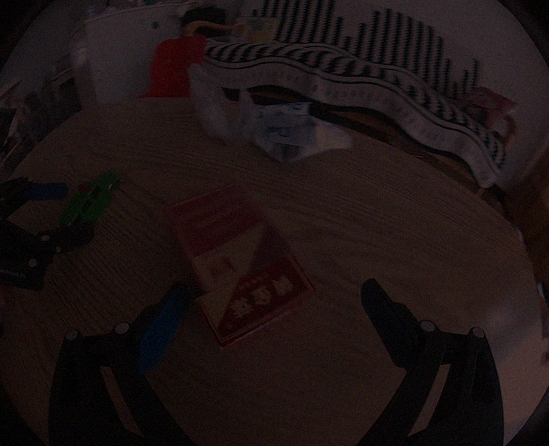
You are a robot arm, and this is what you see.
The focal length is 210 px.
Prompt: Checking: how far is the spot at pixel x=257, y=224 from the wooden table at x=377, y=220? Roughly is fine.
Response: 11 cm.

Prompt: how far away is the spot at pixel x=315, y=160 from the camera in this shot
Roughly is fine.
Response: 20 cm.

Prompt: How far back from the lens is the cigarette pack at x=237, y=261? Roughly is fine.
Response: 10 cm.

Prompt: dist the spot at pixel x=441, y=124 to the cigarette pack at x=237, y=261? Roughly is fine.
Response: 86 cm.

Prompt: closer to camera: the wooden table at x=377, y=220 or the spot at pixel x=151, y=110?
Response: The wooden table at x=377, y=220.

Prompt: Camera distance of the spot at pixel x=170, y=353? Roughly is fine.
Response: 9 cm.

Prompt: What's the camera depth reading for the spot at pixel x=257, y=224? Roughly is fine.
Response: 12 cm.

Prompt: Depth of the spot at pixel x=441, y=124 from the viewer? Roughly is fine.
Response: 53 cm.

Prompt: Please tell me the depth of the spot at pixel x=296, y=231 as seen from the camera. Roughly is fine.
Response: 15 cm.

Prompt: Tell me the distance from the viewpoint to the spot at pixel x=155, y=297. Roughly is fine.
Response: 11 cm.

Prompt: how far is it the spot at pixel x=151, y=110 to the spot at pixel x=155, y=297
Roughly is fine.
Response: 32 cm.

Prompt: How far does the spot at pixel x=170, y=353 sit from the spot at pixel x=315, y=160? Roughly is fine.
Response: 20 cm.

